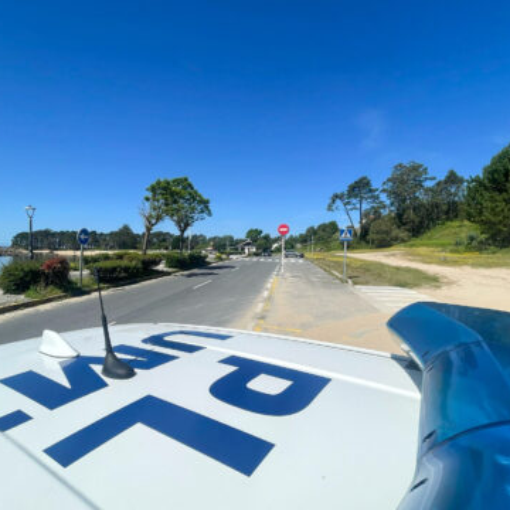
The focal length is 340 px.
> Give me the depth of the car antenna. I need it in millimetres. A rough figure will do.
648
